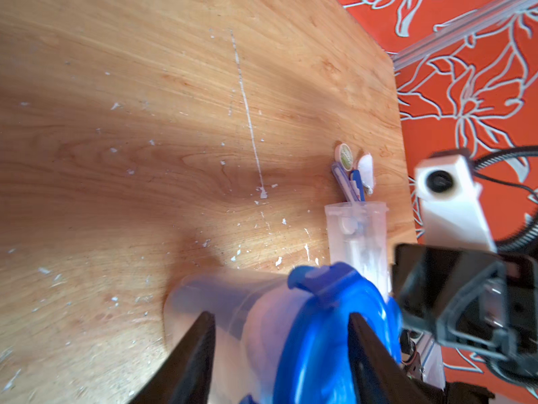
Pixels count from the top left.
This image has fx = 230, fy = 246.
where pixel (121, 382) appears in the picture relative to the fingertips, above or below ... Below.
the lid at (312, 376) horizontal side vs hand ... Right.
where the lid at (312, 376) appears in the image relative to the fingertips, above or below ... Below.
